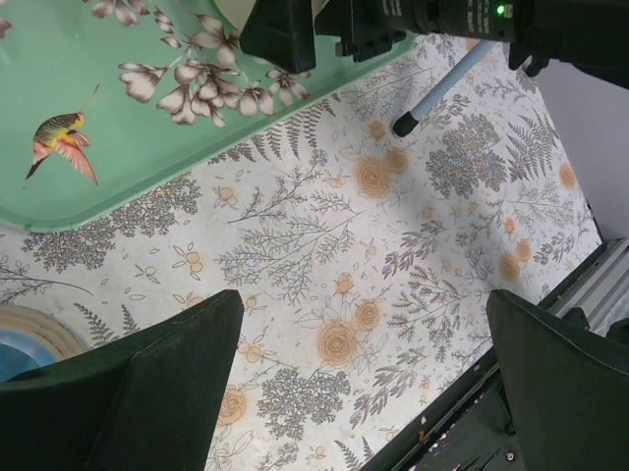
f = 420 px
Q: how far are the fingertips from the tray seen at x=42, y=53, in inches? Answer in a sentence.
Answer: The gap from the gripper tips to the tray seen at x=42, y=53 is around 12.3 in.
